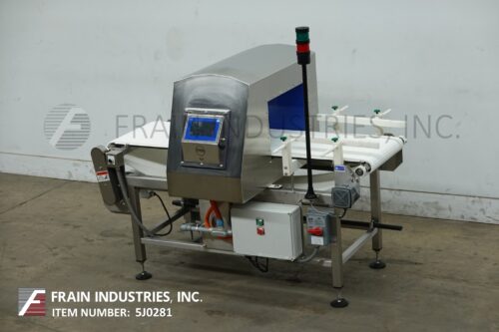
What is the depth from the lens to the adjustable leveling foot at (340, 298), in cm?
602.6
